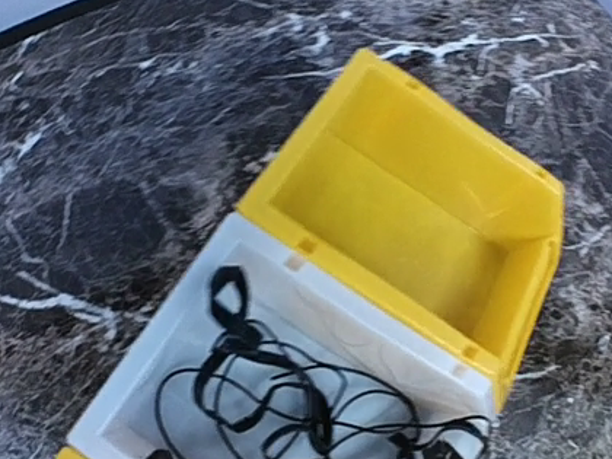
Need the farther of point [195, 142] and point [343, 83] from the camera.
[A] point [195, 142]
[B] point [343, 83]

A

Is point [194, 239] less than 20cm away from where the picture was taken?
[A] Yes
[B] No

B

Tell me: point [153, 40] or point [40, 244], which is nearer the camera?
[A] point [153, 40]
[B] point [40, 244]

B

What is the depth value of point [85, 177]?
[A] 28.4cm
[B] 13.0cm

A

